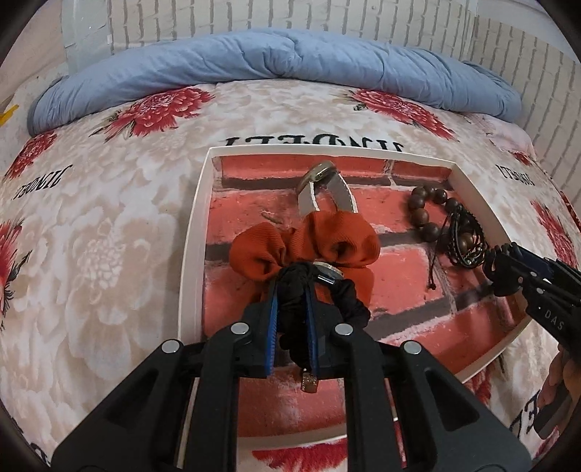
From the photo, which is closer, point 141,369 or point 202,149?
point 141,369

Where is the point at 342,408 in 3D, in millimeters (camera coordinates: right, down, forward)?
(32, 111, 105)

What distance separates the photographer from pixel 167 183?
218 mm

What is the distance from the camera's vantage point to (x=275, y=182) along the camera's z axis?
0.732 ft

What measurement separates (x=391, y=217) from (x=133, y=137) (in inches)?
15.78

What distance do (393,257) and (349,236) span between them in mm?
90

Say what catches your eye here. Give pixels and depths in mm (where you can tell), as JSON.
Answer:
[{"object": "orange scrunchie", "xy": [309, 243], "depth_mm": 126}, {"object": "tray", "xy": [203, 203], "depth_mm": 179}, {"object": "black braided bracelet", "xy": [465, 243]}]

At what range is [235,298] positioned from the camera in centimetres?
14.7

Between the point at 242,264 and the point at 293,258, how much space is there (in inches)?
1.15

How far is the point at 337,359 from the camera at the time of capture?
0.066 m

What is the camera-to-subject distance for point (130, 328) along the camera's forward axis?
122 mm

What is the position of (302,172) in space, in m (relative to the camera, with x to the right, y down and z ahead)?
(0.012, -0.063, 0.233)

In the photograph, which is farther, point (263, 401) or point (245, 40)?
point (245, 40)

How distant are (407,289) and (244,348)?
0.471ft

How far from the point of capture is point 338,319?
84 millimetres

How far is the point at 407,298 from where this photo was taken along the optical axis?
15.6cm

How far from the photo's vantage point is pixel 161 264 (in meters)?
0.158
